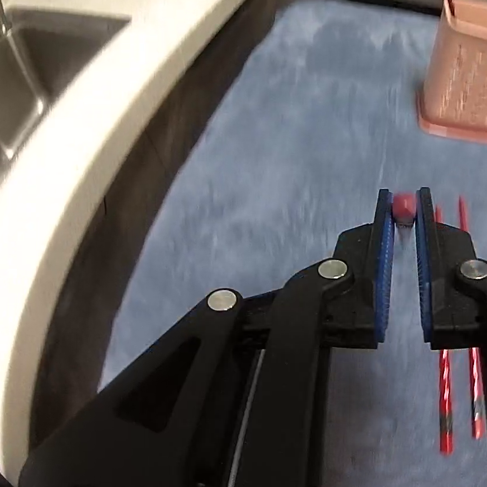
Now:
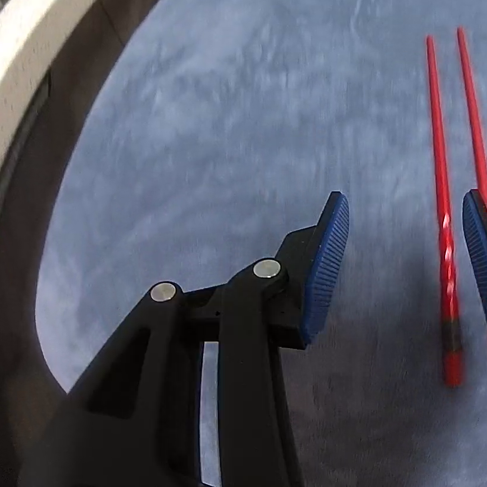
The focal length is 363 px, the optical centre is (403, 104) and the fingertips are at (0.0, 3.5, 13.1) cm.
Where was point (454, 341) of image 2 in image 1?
[448, 427]
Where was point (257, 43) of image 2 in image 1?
[300, 204]
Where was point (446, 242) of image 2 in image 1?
[445, 364]
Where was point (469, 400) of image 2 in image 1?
[457, 463]
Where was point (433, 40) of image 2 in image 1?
[440, 210]
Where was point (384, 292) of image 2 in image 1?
[402, 396]
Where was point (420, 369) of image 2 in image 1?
[424, 445]
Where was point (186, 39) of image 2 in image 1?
[235, 187]
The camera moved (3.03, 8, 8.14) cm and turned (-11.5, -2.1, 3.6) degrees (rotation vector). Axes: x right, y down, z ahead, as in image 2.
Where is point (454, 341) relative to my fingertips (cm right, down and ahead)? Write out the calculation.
Match in image 1: (448, 427)
Lens distortion: too large to triangulate
Estimated depth ≈ 16.1 cm
Right of the camera ≈ 2.7 cm
Down from the camera ≈ 12.6 cm
Offset = (right, down, depth) - fingertips = (2.7, 12.6, 16.1) - (0.0, 3.5, 13.1) = (2.7, 9.1, 3.0) cm
Between the fingers? no
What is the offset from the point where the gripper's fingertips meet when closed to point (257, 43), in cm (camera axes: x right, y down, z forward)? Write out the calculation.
Match in image 1: (300, 204)
Lens distortion: too large to triangulate
Estimated depth ≈ 26.2 cm
Right of the camera ≈ -11.4 cm
Down from the camera ≈ -4.8 cm
Offset = (right, down, depth) - fingertips = (-11.4, -4.8, 26.2) - (0.0, 3.5, 13.1) = (-11.4, -8.3, 13.1) cm
Between the fingers? no
